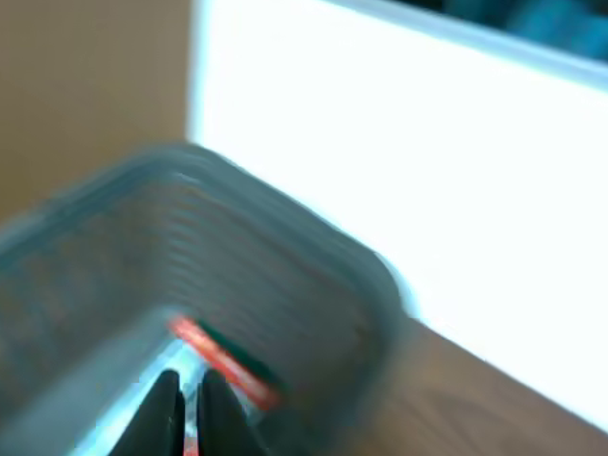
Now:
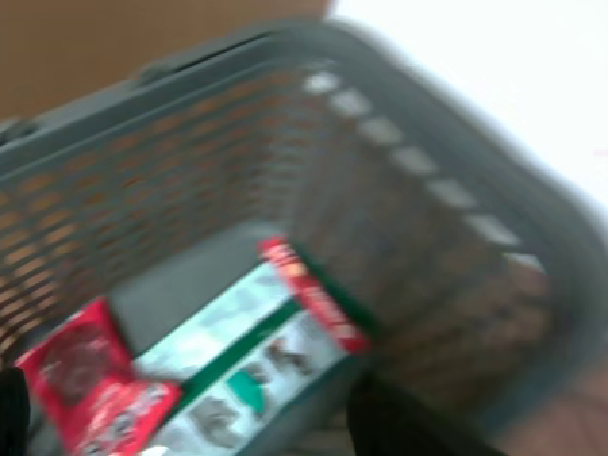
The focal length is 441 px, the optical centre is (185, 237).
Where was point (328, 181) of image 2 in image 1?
[213, 263]
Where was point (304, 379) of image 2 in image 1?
hidden
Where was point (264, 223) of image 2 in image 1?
[172, 308]
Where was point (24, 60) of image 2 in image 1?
out of view
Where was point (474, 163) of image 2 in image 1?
[302, 232]
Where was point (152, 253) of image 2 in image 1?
[76, 354]
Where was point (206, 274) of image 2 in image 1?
[129, 363]
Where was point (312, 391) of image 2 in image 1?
hidden
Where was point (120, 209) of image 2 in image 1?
[41, 319]
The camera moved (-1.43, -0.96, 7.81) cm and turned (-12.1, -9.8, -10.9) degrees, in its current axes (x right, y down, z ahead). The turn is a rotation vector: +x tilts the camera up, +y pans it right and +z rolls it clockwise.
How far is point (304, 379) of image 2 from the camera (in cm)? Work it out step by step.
Match in image 1: hidden, so can't triangulate
Depth by eye ≈ 43.5 cm
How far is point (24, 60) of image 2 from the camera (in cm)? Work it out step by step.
Match in image 1: out of view, so can't triangulate
Depth by eye ≈ 37.0 cm
